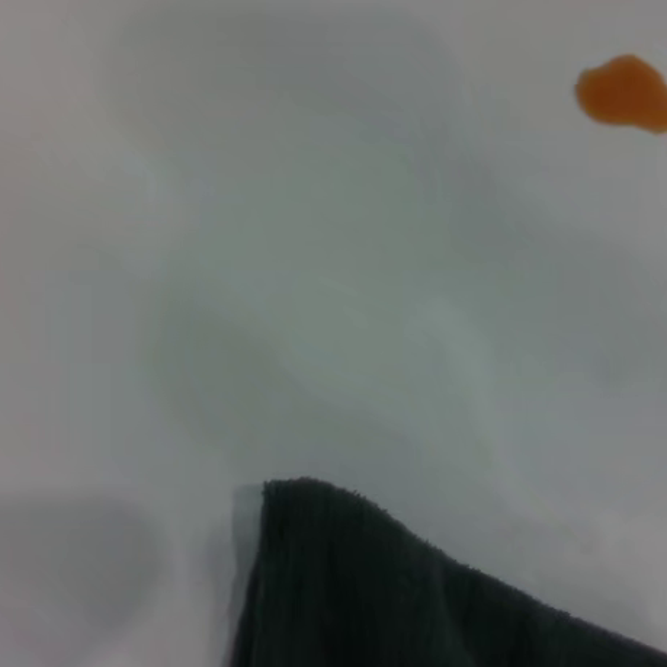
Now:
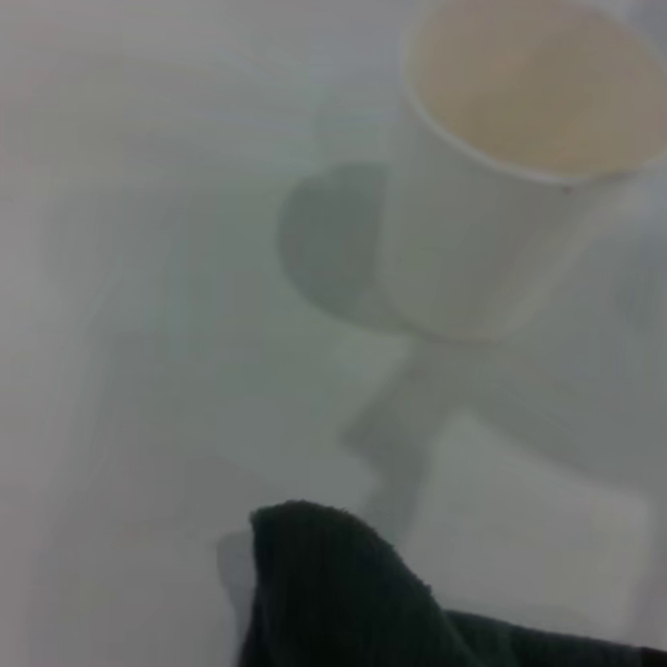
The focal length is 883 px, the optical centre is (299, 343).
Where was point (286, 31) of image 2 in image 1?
out of view
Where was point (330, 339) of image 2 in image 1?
out of view
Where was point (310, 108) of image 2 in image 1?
out of view
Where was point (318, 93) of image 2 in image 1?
out of view
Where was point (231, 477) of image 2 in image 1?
out of view
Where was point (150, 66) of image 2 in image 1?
out of view
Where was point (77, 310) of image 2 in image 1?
out of view
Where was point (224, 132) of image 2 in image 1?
out of view
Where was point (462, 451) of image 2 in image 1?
out of view
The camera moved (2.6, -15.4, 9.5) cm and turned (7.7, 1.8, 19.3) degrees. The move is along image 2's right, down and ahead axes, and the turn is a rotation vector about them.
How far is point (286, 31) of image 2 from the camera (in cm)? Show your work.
In image 1: out of view, so can't triangulate
Estimated depth ≈ 33.6 cm
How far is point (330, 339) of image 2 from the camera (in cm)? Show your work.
In image 1: out of view, so can't triangulate
Estimated depth ≈ 26.2 cm
